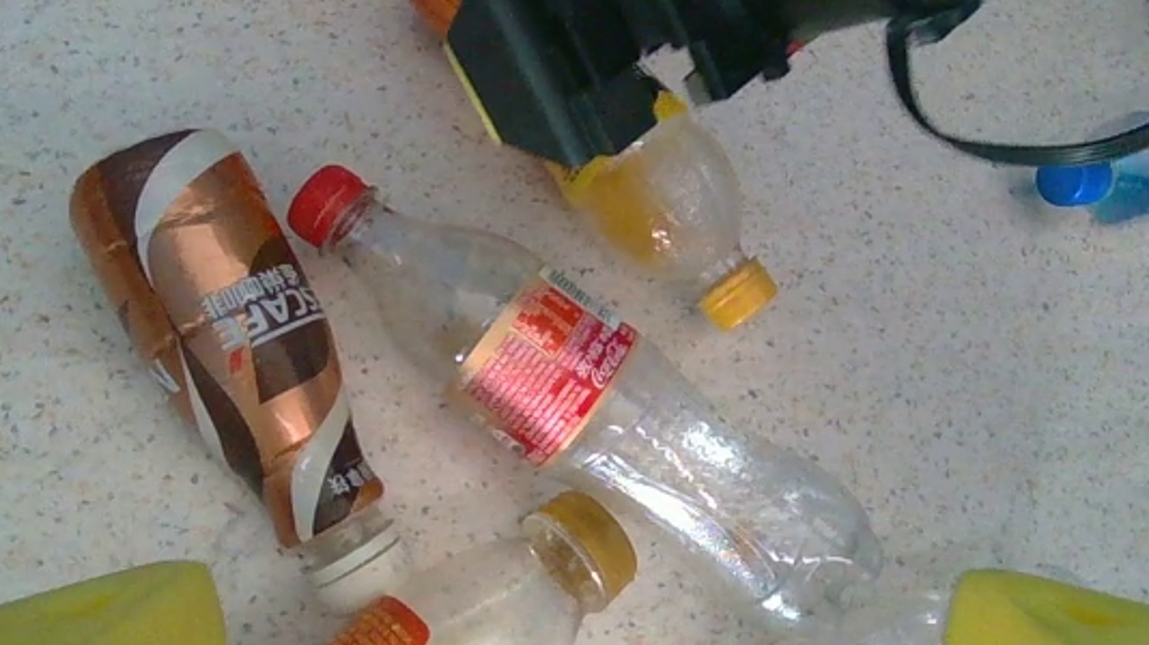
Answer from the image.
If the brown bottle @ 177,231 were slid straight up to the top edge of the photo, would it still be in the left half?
yes

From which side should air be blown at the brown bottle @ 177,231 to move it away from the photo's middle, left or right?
right

